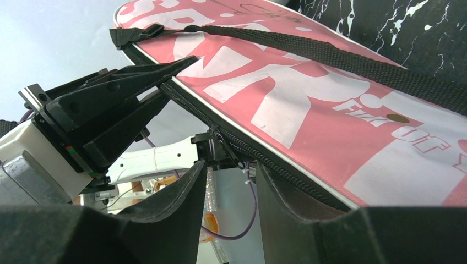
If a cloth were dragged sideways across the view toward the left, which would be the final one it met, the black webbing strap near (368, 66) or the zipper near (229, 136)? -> the zipper
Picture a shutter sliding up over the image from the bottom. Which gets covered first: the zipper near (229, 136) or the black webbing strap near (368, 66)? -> the zipper
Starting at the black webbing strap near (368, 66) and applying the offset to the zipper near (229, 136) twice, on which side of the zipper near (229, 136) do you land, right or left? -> left
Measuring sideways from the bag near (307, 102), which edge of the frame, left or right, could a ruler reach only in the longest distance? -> left
